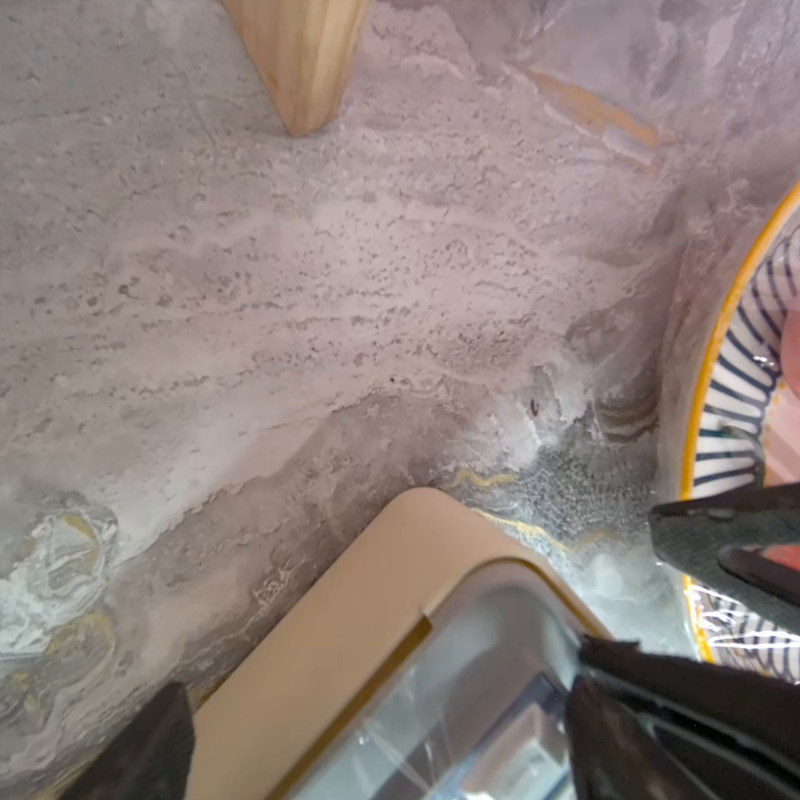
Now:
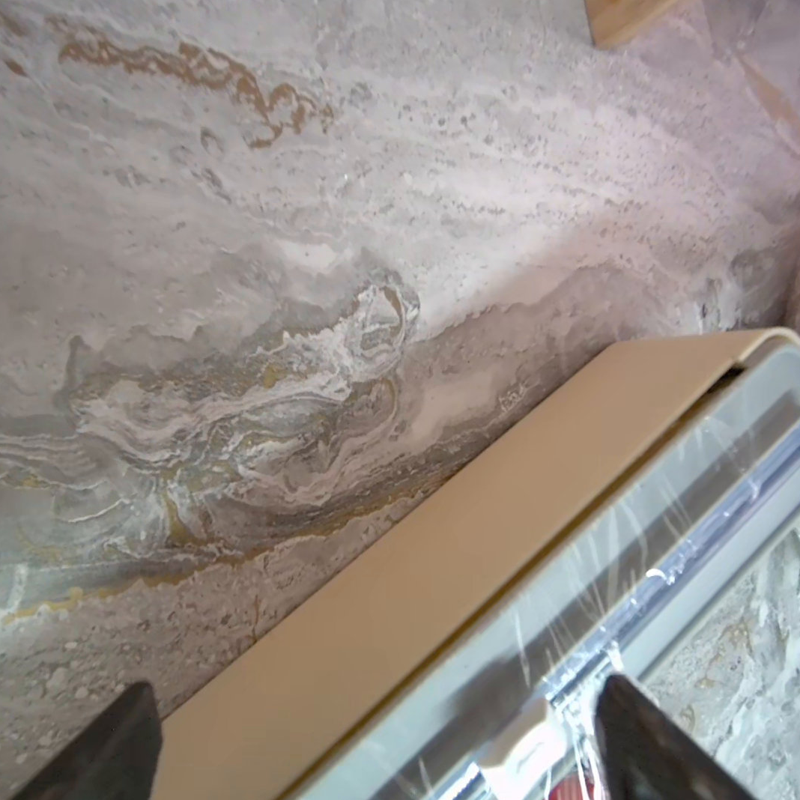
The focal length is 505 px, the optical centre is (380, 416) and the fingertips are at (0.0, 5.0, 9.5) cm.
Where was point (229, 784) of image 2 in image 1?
out of view
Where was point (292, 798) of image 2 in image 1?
out of view
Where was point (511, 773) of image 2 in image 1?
out of view
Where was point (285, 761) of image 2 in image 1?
out of view
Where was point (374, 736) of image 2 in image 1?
out of view
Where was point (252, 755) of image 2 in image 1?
out of view
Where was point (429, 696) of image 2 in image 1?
out of view
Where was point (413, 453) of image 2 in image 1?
[150, 683]
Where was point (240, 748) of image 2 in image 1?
out of view
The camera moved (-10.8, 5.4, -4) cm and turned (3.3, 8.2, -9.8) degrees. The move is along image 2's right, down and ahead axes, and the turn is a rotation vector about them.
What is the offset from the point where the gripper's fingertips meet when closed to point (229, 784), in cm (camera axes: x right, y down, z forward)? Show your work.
Same point in image 1: out of view, so can't triangulate
Depth by eye ~ 11.4 cm
Right of the camera ~ -3.4 cm
Down from the camera ~ 7.8 cm
From the fingertips = (right, down, depth) - fingertips = (-3.4, 7.8, 11.4) - (0.0, 5.0, 9.5) = (-3.4, 2.8, 1.9) cm
If I closed now, would that point be between the fingertips? no
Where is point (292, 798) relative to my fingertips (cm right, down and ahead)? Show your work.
Same point in image 1: out of view, so can't triangulate
Depth by eye ~ 10.1 cm
Right of the camera ~ -1.8 cm
Down from the camera ~ 7.2 cm
From the fingertips = (right, down, depth) - fingertips = (-1.8, 7.2, 10.1) - (0.0, 5.0, 9.5) = (-1.8, 2.2, 0.6) cm
If I closed now, would that point be between the fingertips? no
